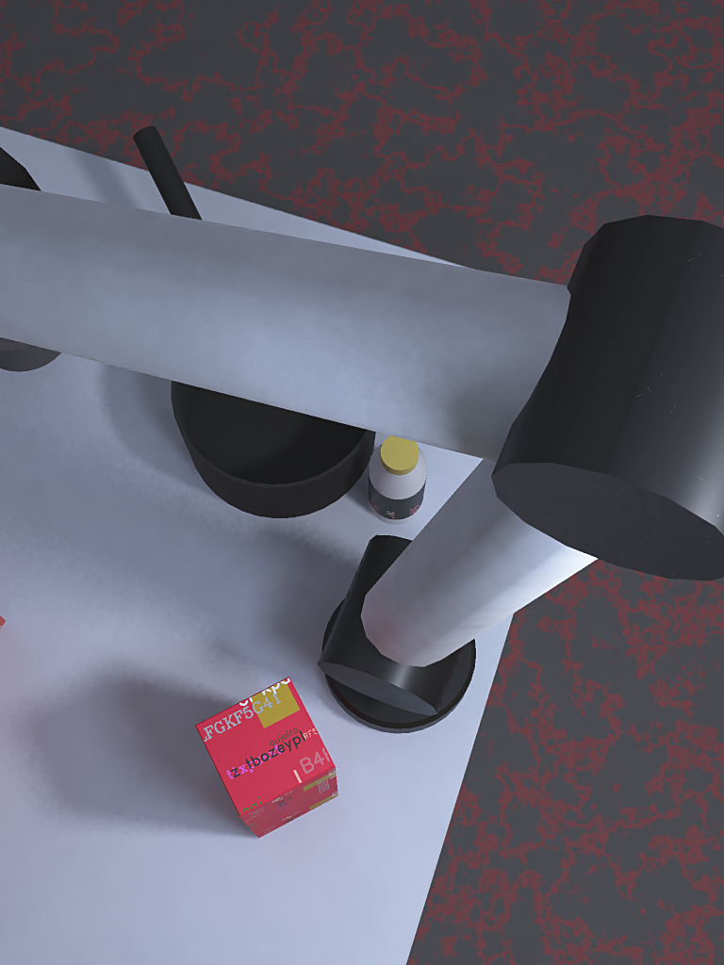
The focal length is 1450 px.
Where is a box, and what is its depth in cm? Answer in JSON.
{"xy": [270, 758], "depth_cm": 97.4}
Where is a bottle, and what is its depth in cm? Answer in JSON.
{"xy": [397, 481], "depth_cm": 114.3}
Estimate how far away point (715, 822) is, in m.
1.877
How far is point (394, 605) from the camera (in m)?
0.914
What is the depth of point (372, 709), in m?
1.154
